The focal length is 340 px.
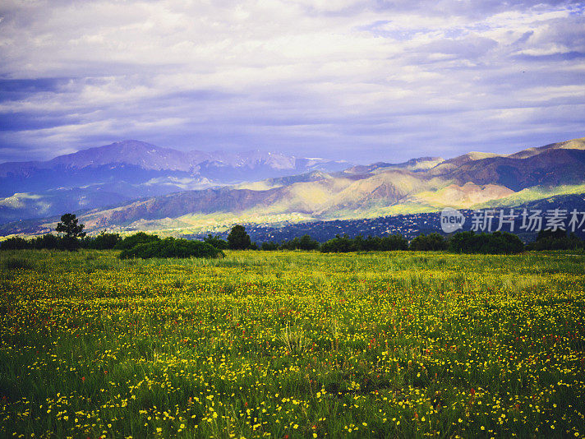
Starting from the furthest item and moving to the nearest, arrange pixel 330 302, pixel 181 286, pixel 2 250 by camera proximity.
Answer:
1. pixel 2 250
2. pixel 181 286
3. pixel 330 302

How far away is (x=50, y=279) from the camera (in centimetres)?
1638

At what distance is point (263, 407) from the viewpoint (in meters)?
5.95

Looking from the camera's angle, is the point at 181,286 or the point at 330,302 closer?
the point at 330,302

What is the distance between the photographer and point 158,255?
32.7 metres

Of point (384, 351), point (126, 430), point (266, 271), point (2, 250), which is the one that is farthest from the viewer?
point (2, 250)

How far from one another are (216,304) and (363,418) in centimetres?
804

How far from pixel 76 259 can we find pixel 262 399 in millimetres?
25400

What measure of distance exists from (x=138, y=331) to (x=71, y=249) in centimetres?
4267

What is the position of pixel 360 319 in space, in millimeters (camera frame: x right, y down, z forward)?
(2130, 3148, 10681)

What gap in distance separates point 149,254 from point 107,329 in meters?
24.3

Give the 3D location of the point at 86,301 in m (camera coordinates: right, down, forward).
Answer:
(-7.55, 3.02, 12.54)

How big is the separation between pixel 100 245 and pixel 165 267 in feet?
116

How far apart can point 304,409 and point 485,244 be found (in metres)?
46.3

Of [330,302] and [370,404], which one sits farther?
[330,302]

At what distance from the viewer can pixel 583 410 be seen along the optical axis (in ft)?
18.7

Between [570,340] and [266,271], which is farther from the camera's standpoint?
[266,271]

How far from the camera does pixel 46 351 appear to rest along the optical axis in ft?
26.5

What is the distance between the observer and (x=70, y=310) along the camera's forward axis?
11479 mm

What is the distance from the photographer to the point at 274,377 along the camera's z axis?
6.90 m

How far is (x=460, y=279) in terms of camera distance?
1828 centimetres

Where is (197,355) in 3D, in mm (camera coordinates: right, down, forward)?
(-2164, 3114, 7784)

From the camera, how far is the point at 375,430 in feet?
17.6
